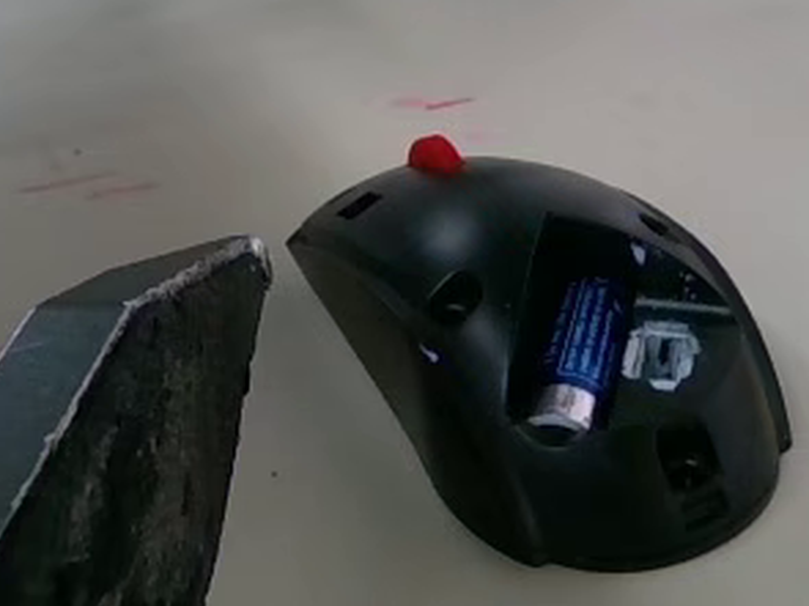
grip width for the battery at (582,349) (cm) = 1.1
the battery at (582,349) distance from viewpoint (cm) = 17.2
